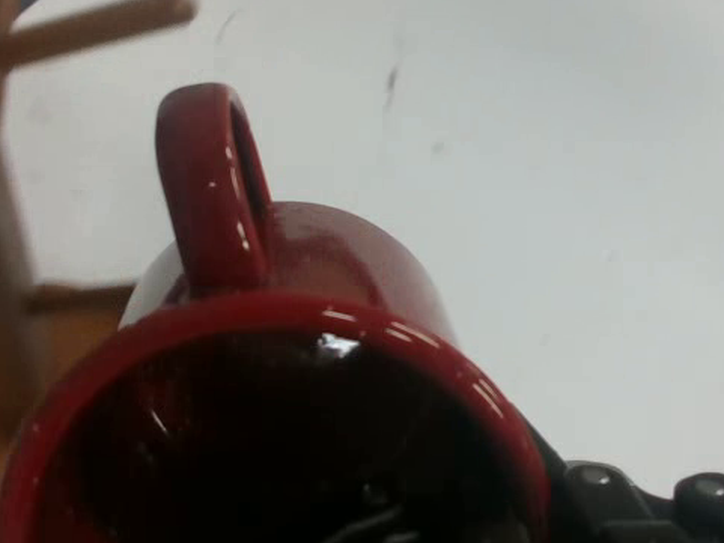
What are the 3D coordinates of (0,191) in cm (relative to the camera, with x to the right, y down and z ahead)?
(-10.3, -2.3, 25.9)

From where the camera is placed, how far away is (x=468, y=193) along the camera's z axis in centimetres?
59.3

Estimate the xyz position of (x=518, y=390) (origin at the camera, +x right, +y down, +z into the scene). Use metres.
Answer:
(0.090, 0.069, 0.526)

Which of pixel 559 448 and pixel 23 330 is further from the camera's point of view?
pixel 559 448

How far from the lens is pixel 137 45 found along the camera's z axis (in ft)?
1.961

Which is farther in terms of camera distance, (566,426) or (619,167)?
(619,167)

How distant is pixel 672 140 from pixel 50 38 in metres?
0.540

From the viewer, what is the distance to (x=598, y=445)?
0.519 meters

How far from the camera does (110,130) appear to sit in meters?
0.558

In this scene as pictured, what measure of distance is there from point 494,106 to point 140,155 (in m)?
0.246

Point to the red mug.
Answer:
[289,435]

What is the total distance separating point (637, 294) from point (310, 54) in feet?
0.881

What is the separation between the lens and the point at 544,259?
0.578 metres

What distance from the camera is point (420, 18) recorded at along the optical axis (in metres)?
0.667

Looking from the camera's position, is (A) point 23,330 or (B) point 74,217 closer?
(A) point 23,330

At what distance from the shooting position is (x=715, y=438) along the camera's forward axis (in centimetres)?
53.9

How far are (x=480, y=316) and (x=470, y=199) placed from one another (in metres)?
0.086

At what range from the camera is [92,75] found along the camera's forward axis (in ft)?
1.893
